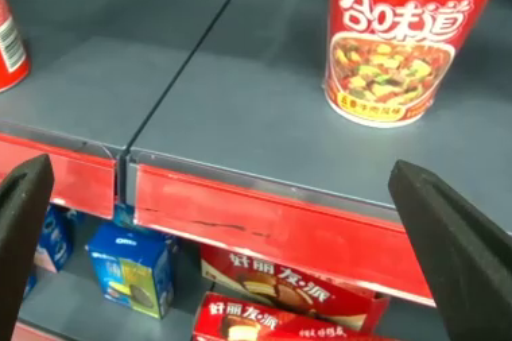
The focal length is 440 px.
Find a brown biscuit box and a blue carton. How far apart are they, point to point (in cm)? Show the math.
Brown biscuit box: at (278, 285), depth: about 62.3 cm
Blue carton: at (128, 252), depth: about 60.8 cm
Gap in the image plane: about 21.4 cm
Depth gap = 62.3 - 60.8 = 1.5 cm
Distance = sqrt(gap in the image plane^2 + depth gap^2) = sqrt(21.4^2 + 1.5^2) = 21.5 cm
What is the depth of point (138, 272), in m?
0.610
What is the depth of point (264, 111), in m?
0.307
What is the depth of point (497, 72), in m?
0.328
